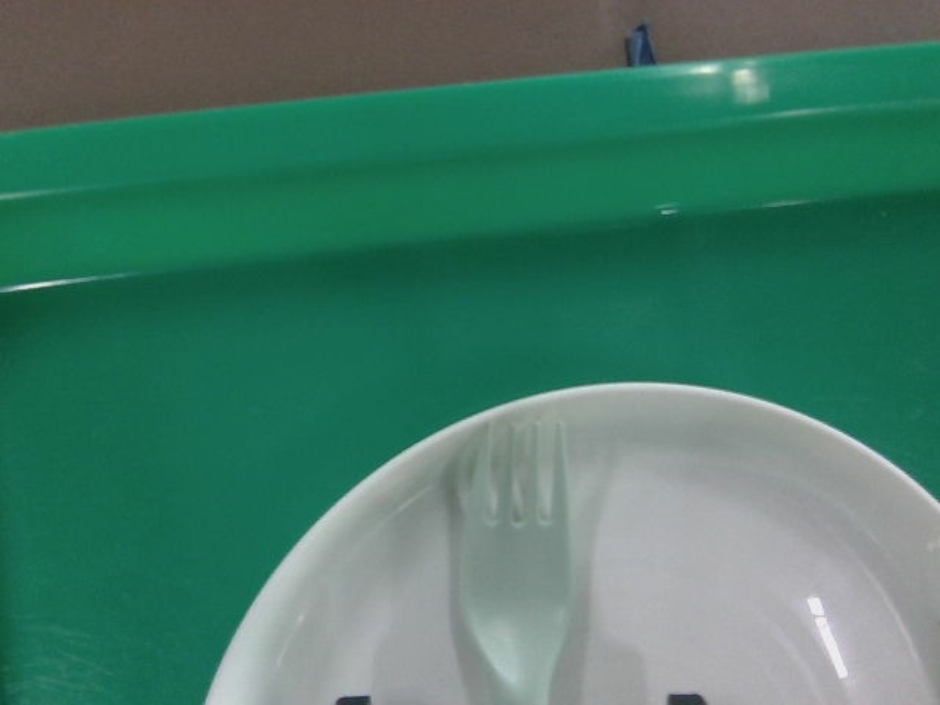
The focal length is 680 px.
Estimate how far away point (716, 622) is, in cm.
15.6
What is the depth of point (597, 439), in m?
0.153
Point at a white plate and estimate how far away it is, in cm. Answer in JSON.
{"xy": [758, 557], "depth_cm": 15.8}
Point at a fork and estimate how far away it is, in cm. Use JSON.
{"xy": [514, 595], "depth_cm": 15.2}
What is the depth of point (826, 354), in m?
0.169
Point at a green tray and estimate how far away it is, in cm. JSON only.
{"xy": [256, 297], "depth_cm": 16.3}
